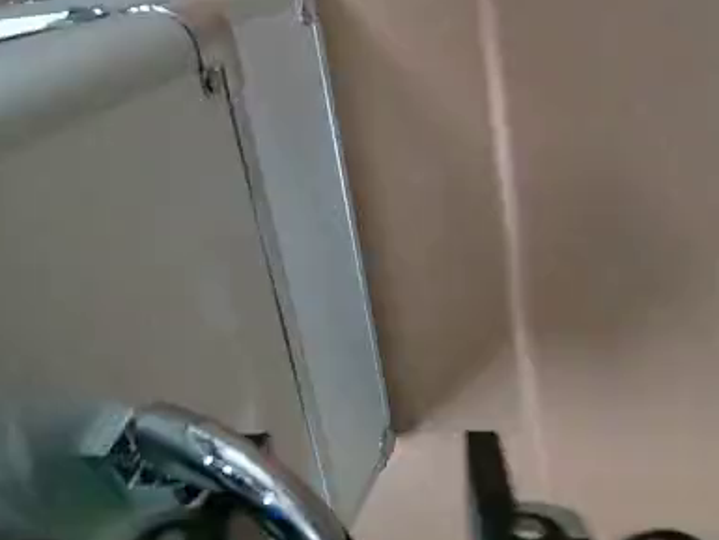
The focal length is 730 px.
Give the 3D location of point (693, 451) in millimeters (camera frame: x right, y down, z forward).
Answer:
(151, 82, 323)

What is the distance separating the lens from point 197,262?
19.6 cm

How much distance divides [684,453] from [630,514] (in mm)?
49

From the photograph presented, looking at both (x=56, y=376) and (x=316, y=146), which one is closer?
(x=56, y=376)

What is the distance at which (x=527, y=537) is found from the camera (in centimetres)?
10.7

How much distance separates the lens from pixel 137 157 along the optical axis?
0.170 metres

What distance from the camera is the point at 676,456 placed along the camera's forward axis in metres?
0.328

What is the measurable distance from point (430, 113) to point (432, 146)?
15 mm

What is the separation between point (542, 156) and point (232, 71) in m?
0.135

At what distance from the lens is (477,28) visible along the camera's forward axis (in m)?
0.272

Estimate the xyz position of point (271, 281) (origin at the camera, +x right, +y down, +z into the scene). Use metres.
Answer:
(-0.029, 0.003, 0.247)

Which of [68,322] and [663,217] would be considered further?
[663,217]

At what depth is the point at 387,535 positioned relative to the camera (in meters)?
0.435

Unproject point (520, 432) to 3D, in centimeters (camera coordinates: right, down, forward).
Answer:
(7.9, 7.9, 35.8)

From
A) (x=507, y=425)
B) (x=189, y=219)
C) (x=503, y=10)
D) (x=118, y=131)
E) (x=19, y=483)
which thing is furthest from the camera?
(x=507, y=425)

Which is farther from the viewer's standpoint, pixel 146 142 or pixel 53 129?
pixel 146 142

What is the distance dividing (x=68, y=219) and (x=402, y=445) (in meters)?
0.279

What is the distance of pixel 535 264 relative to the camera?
0.311m

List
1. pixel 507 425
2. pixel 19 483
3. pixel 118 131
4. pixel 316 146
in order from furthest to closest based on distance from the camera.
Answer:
pixel 507 425 → pixel 316 146 → pixel 118 131 → pixel 19 483

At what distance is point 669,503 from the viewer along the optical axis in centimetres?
34.2

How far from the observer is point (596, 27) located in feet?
0.832

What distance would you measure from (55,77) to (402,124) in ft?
0.583

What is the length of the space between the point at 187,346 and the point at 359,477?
0.177m
